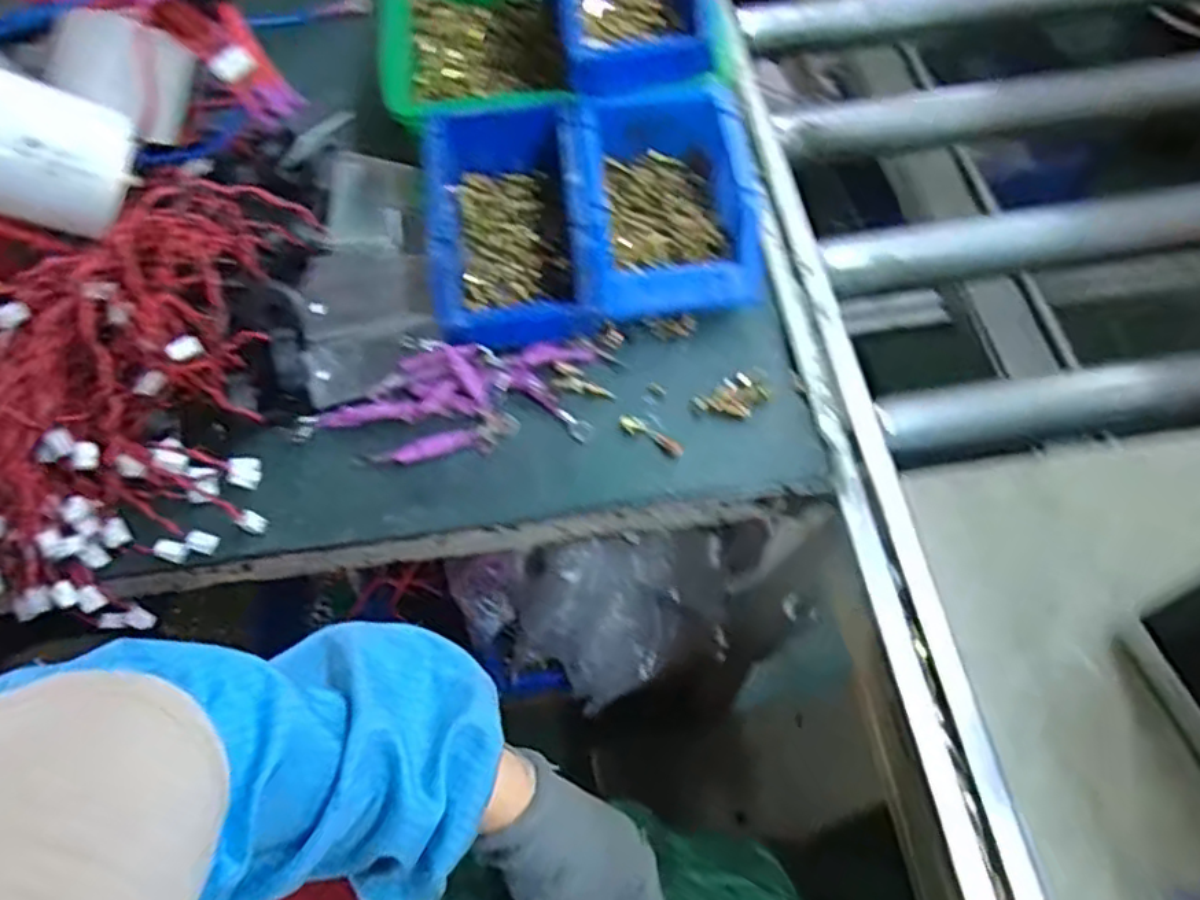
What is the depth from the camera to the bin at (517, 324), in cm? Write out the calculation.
Edge pixels: (506, 110), (506, 350)
Physical size across the view ≈ 16.3 cm
Size in the image = 350 − 110 = 240 px
Focal length ≈ 820 px
Distance = focal length × physical size ÷ size in the image = 820 × 16.3 ÷ 240 = 55.7 cm
